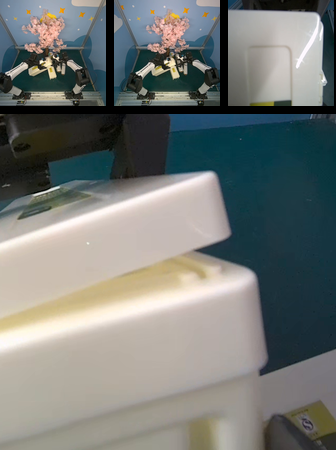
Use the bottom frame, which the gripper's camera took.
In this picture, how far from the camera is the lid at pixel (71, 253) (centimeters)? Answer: 6.4 centimeters
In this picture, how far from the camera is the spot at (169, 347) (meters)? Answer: 0.069 meters
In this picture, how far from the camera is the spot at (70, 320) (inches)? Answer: 2.5 inches
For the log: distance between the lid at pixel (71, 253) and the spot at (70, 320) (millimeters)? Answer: 12 millimeters
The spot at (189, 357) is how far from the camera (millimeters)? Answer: 72 millimeters
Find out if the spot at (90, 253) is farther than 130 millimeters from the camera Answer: no
